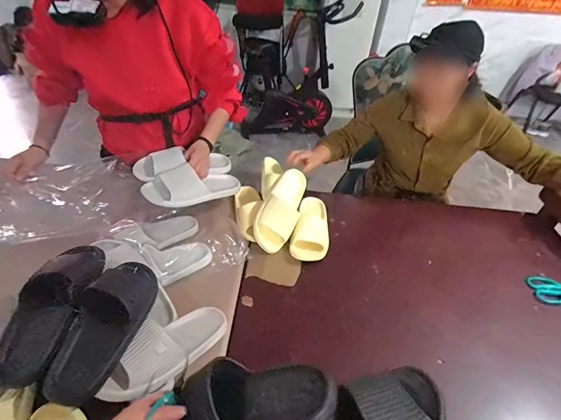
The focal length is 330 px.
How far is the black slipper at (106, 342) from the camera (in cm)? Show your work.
Edge pixels: (139, 262), (53, 403)
Physical size across the view ≈ 29.6 cm
Apparent size = √((139 - 53)² + (403 - 262)²) = 165 px
Distance from the camera = focal length × physical size / apparent size = 330 × 29.6 / 165 = 59.2 cm
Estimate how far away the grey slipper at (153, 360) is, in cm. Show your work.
Edge pixels: (207, 307), (112, 402)
Physical size across the view ≈ 25.4 cm
Apparent size = √((207 - 112)² + (402 - 307)²) = 134 px
Distance from the camera = focal length × physical size / apparent size = 330 × 25.4 / 134 = 62.6 cm
